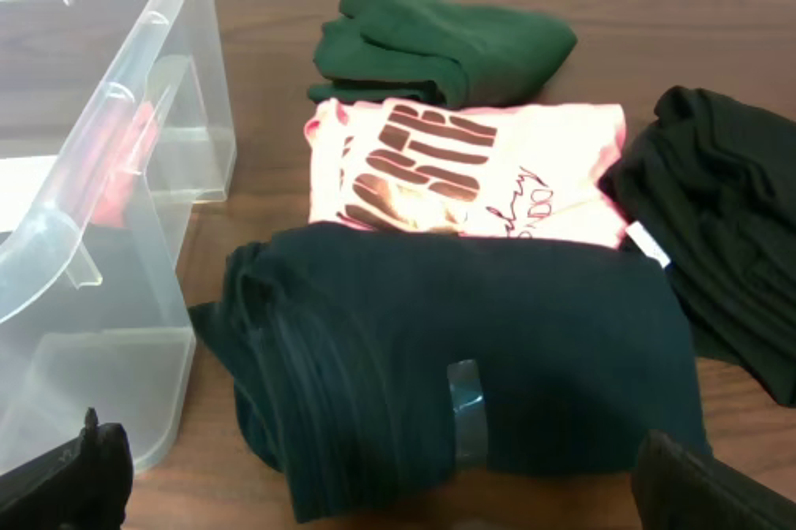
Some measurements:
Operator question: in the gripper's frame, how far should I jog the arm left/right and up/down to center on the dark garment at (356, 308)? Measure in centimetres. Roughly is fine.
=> left by 1 cm, down by 3 cm
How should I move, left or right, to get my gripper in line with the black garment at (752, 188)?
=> right
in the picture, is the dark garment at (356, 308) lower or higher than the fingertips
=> higher
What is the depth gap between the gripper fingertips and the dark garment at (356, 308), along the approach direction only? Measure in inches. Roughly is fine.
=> around 5 in
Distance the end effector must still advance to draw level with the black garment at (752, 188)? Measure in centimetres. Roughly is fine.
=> around 17 cm
